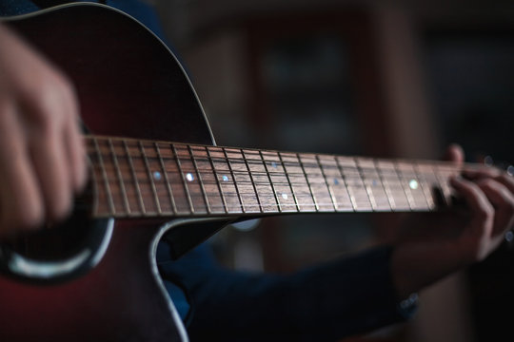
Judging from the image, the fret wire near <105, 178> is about 5 cm long.
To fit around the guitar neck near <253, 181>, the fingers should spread 6 cm.
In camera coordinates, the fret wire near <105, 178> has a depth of 50 cm.
